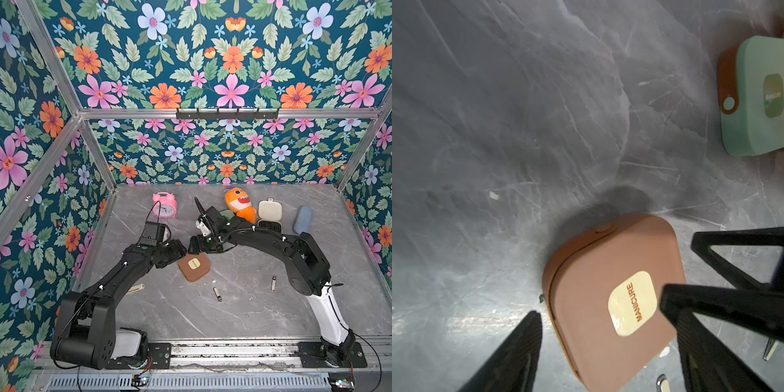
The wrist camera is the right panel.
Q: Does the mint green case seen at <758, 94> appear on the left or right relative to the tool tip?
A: right
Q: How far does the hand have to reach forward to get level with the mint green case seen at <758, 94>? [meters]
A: 0.174 meters
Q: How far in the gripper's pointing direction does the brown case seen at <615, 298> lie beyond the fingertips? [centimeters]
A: 4.2 centimeters
